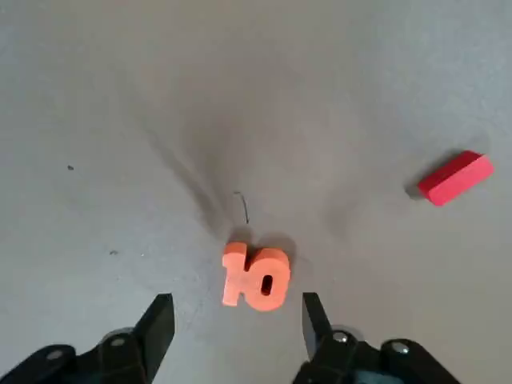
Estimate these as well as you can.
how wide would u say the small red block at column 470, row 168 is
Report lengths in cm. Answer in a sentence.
The estimated width of the small red block at column 470, row 168 is 1.6 cm.
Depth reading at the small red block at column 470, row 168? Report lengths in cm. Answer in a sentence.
The picture puts the small red block at column 470, row 168 at a depth of 15.3 cm.
